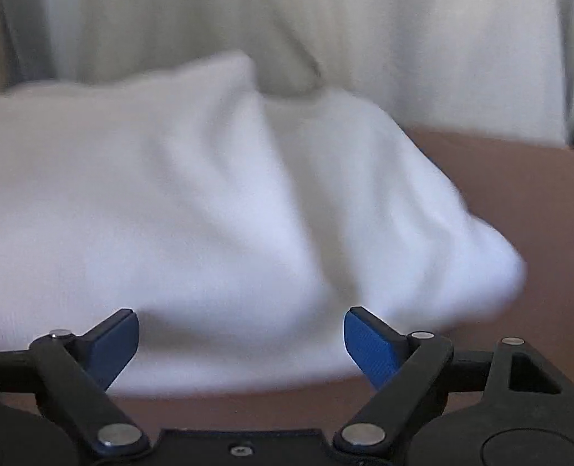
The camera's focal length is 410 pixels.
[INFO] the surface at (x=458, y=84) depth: 62.8 cm
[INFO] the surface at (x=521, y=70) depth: 62.7 cm
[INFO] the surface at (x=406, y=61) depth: 59.2 cm
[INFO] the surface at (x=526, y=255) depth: 35.4 cm
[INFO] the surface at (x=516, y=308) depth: 29.7 cm
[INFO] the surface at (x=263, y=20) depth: 57.9 cm
